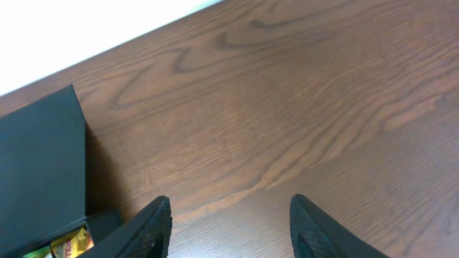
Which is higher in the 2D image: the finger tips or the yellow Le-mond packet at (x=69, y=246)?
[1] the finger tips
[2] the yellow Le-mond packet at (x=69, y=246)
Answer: [1]
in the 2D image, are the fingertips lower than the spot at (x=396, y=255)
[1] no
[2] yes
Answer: [1]
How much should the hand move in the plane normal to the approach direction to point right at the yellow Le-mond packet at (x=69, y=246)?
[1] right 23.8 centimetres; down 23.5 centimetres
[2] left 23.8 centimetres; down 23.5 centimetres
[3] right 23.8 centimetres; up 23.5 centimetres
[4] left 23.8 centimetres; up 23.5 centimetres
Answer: [2]
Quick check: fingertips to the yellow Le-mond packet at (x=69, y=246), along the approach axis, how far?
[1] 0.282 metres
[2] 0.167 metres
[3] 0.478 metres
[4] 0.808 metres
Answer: [2]
